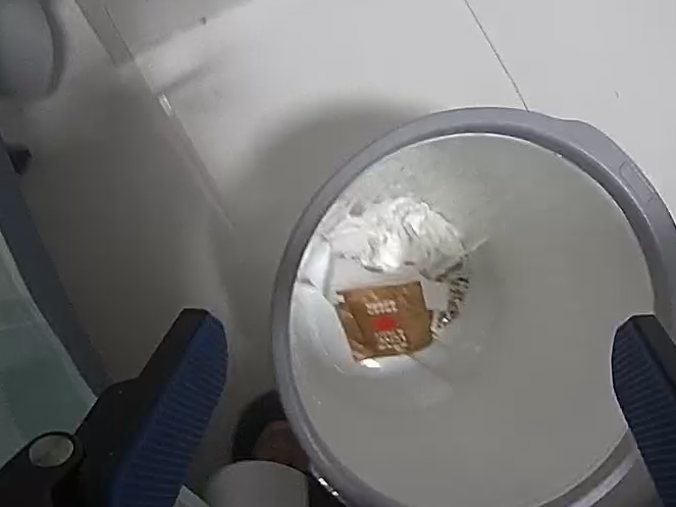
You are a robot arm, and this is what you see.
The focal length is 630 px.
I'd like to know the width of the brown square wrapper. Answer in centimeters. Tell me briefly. The brown square wrapper: about 6.8 centimeters.
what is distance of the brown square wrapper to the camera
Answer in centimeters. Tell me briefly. Somewhere near 44.5 centimeters.
